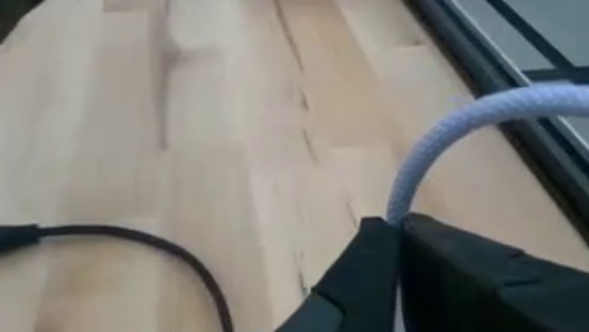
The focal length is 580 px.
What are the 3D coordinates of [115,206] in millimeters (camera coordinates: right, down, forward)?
(-82, 18, 273)

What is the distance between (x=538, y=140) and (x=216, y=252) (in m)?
0.168

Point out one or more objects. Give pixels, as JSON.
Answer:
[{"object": "white cable", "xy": [413, 165]}]

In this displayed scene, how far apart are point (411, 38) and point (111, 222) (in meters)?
0.241

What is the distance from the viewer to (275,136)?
1.027ft

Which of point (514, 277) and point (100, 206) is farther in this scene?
point (100, 206)

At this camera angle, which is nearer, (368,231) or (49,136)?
(368,231)

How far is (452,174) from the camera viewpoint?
289 millimetres

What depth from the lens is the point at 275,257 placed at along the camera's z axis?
0.247 metres

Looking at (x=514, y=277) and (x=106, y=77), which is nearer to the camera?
(x=514, y=277)

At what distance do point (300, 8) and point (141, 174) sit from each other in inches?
8.18

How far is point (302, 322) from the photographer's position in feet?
0.218

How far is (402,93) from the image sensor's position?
1.129 ft

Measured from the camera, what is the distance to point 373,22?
1.373 feet

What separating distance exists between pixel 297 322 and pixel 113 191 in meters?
0.230

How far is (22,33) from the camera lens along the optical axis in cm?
40.3

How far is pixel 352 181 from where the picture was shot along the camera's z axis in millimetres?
284

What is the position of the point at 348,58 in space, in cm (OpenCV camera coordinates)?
(3.7, -7.1, 37.9)
